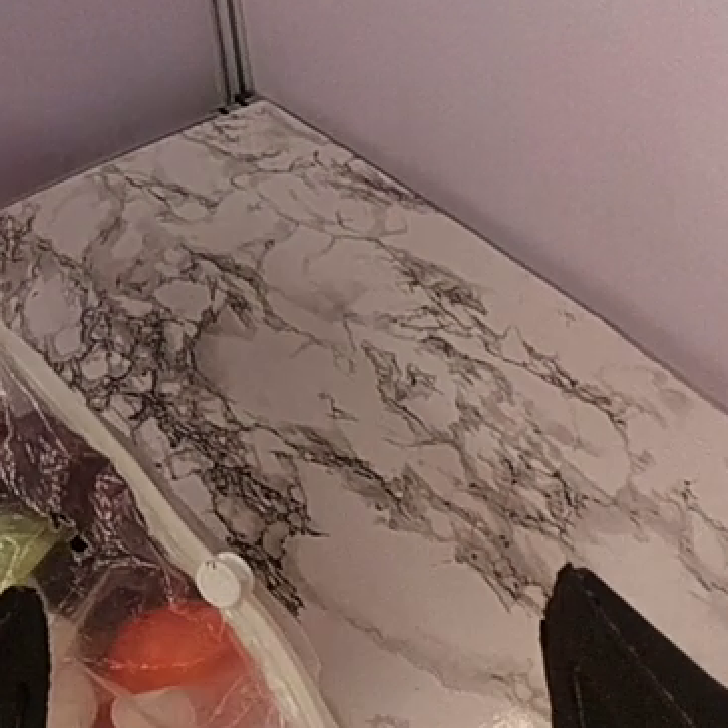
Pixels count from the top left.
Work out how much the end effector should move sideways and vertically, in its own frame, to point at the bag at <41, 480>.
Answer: 9.2 cm to the left / 8.8 cm down
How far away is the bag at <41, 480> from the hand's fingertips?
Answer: Around 17.7 cm
